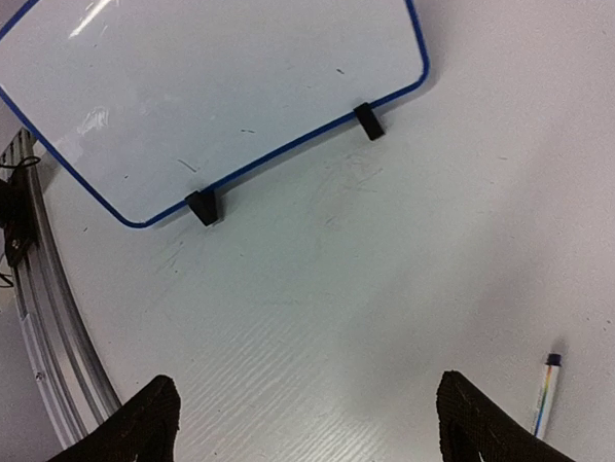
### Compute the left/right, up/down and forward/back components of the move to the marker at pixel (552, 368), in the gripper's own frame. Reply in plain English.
The hand-frame displacement from the fingertips to the marker at pixel (552, 368) is 15.4 centimetres right, 7.8 centimetres down and 5.2 centimetres forward.

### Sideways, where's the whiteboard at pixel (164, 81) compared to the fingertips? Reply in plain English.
The left/right displacement of the whiteboard at pixel (164, 81) relative to the tool tip is 10.1 centimetres left.

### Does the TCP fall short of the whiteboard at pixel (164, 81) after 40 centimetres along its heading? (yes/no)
no

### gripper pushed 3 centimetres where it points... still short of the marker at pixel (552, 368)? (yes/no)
yes

